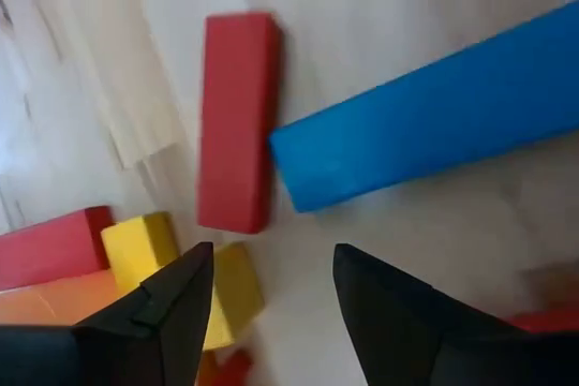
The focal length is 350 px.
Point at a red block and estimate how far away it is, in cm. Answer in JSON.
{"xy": [236, 121], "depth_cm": 12.1}
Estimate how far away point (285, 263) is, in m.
0.13
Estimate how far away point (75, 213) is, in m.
0.16
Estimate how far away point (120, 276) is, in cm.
14.8
